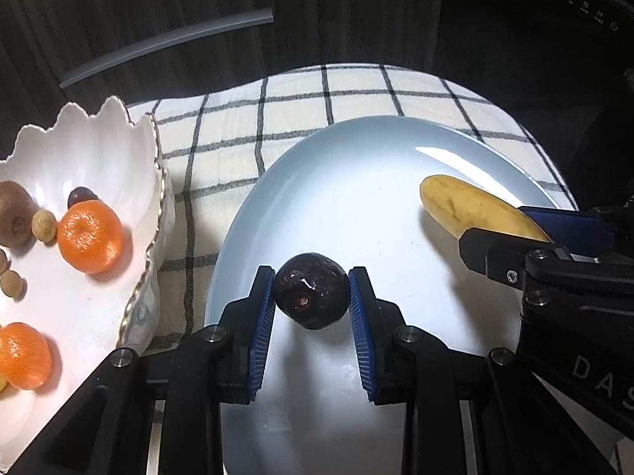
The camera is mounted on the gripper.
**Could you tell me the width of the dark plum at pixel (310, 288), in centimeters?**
about 2.9 cm

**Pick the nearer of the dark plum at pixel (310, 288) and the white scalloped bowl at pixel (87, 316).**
the dark plum

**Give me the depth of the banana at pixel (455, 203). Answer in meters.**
about 0.140 m

